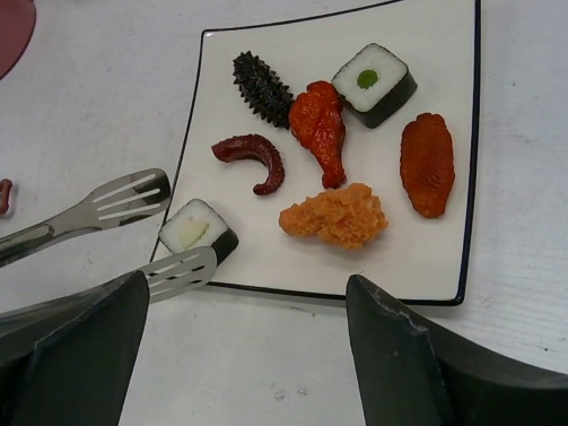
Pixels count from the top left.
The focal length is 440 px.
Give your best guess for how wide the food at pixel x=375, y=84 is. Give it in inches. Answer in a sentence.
The width of the food at pixel x=375, y=84 is 1.7 inches.
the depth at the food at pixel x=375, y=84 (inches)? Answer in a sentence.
The food at pixel x=375, y=84 is at a depth of 11.2 inches.
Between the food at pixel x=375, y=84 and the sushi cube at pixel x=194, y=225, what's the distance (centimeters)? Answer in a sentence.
distance from the food at pixel x=375, y=84 to the sushi cube at pixel x=194, y=225 is roughly 15.1 centimeters
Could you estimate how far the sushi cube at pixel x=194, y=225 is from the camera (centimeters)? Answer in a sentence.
The estimated depth of the sushi cube at pixel x=194, y=225 from the camera is 30.4 centimeters.
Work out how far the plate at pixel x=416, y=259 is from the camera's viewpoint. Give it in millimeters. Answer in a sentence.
The plate at pixel x=416, y=259 appears at a camera distance of 261 millimeters.
